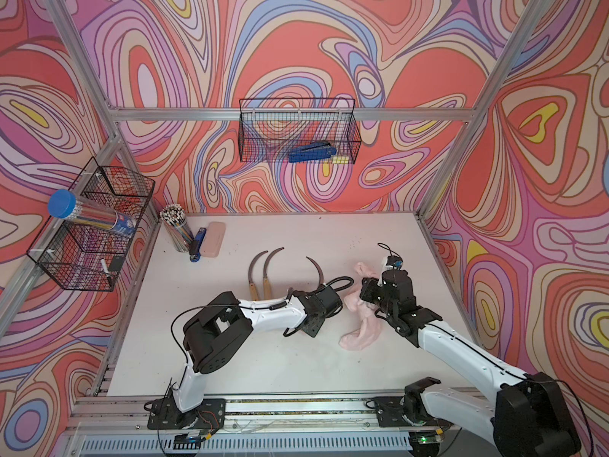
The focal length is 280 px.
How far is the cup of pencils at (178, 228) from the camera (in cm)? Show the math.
Real size ≈ 19.5 cm
Opposite edges: (169, 204), (186, 251)
Apparent size = √((186 - 169)² + (251 - 204)²) = 50 px
Distance = focal length · real size / apparent size = 280 · 19.5 / 50 = 109.2 cm
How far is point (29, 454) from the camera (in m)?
0.631
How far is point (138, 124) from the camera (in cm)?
95.0
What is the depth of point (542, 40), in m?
0.702
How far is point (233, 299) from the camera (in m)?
0.521
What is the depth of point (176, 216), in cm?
96.9
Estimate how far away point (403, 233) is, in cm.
116.1
